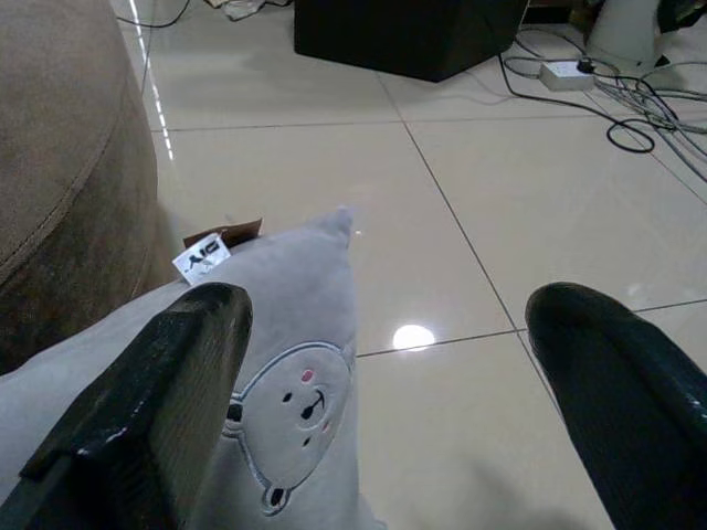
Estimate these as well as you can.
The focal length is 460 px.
Operator: Figure out the length of the small white tag. Answer in cm.
Robot: 2.8
Operator: Looking at this photo, what's the depth of the grey pillow in cm?
Robot: 22.8
Operator: the small white tag how wide
Answer in cm.
Robot: 1.5
